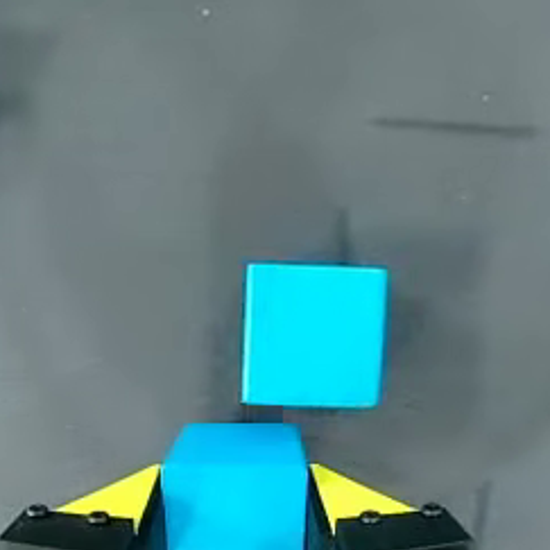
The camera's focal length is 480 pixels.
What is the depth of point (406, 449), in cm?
12.4
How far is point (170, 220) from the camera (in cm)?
12.6
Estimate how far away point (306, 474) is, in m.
0.090
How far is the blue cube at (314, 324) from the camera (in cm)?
9.9
